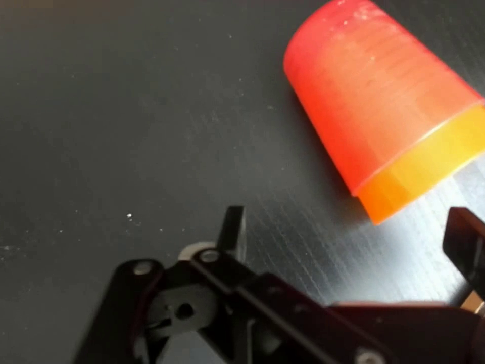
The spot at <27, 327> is 0 centimetres above the table.
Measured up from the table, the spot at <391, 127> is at 7 centimetres.
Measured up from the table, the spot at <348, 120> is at 5 centimetres.
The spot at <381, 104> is 6 centimetres above the table.
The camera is 23 centimetres above the table.
